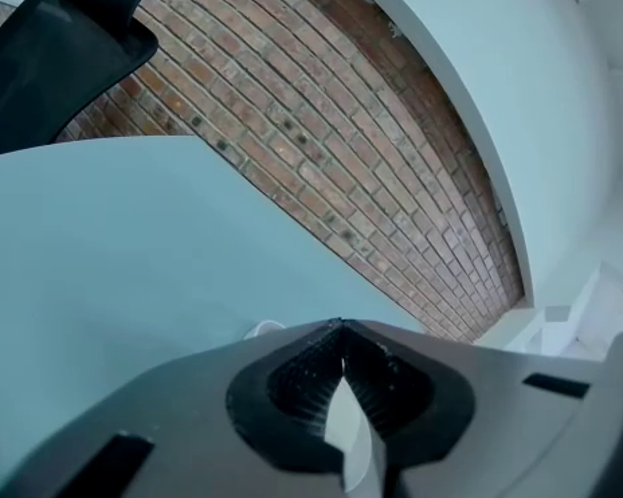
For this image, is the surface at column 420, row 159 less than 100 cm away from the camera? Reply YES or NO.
YES

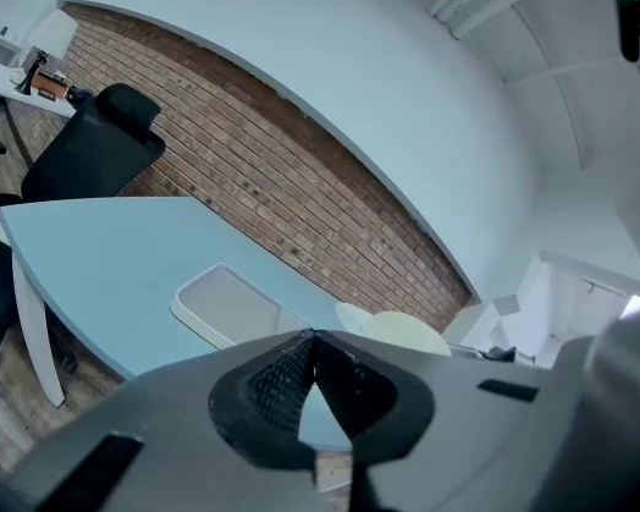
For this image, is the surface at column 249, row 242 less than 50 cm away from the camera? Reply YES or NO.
NO

